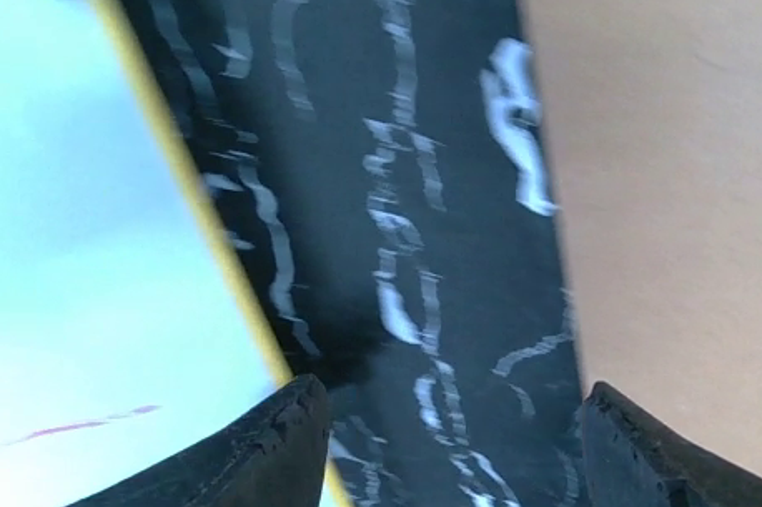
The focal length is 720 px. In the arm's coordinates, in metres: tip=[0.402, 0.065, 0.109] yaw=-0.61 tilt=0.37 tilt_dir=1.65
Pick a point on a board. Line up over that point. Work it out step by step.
Board: at (22, 341)
Where the gripper would land: (523, 203)
Error right in the image ≈ -0.125 m
Error up in the image ≈ -0.022 m
Image right, in the arm's axes = (cos(yaw), sin(yaw)) = (cos(-0.61), sin(-0.61)) = (0.820, -0.573)
Image up, in the arm's axes = (-sin(yaw), cos(yaw)) = (0.573, 0.820)
Move = error right × image right + error up × image up = -0.125 × (0.820, -0.573) + (-0.022) × (0.573, 0.820) = (-0.115, 0.054) m
Target = tip + move = (0.402, 0.065) + (-0.115, 0.054) = (0.287, 0.119) m
Length of the move = √((-0.115)² + 0.054²) = 0.127 m
Lined up before the move (within 0.02 m)? 0.127 ≥ 0.02, so no
